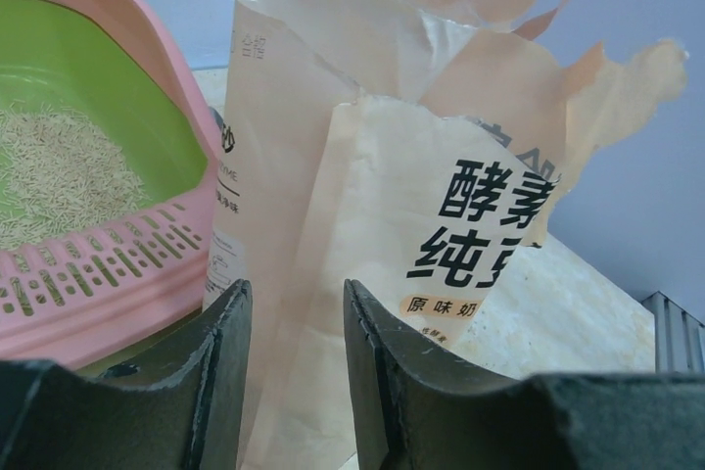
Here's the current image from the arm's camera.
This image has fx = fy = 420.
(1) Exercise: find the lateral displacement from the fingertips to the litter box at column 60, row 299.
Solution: Left 112 millimetres
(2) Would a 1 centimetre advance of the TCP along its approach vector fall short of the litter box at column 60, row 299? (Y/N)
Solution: Y
